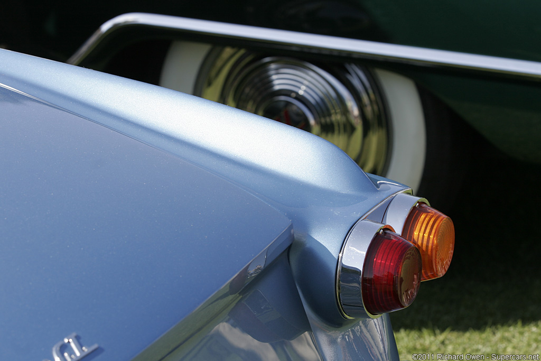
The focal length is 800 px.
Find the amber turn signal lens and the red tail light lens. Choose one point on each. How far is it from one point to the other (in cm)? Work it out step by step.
Amber turn signal lens: at (430, 239), depth ≈ 79.9 cm
Red tail light lens: at (390, 274), depth ≈ 73.6 cm
Offset in the image plane ≈ 5.7 cm
Depth offset = 79.9 - 73.6 = 6.3 cm
Distance = sqrt(offset in the image plane^2 + depth offset^2) = sqrt(5.7^2 + 6.3^2) = 8.5 cm
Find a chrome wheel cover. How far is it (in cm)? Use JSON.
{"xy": [305, 99], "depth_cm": 146.3}
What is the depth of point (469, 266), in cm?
155.6
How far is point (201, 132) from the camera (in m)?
0.839
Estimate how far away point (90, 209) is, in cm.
70.0
